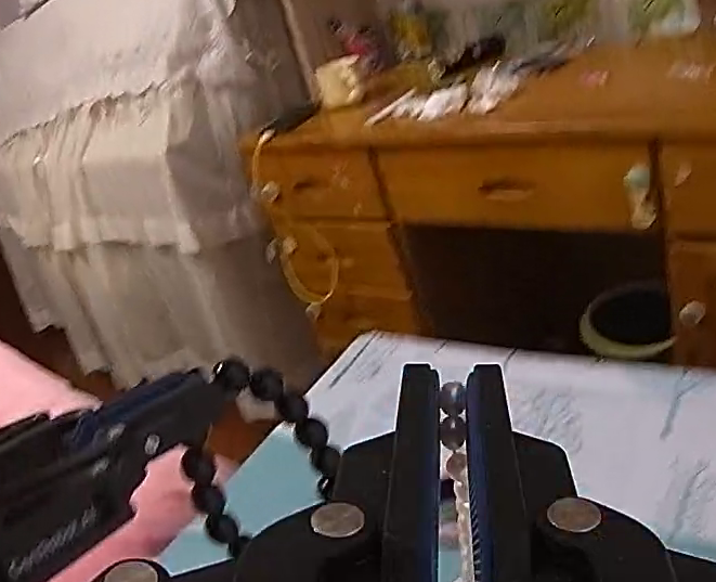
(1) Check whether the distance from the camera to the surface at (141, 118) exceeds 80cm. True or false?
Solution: true
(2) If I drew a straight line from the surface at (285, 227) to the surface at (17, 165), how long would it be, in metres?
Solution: 1.095
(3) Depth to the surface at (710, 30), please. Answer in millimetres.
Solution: 1236
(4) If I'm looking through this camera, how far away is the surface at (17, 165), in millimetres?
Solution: 1930
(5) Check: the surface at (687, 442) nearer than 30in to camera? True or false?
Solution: true
